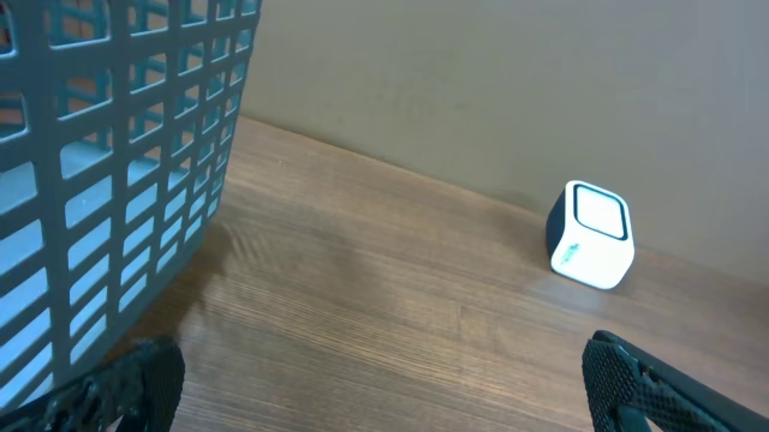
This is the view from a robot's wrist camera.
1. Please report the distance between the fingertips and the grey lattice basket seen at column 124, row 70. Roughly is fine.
Something like 14 cm.
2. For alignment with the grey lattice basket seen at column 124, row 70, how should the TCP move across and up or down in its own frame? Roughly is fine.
It's 10 cm left and 6 cm up in the gripper's frame.
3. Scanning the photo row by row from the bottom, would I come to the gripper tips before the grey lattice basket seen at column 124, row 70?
Yes.
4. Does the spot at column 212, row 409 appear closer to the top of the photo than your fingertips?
No.
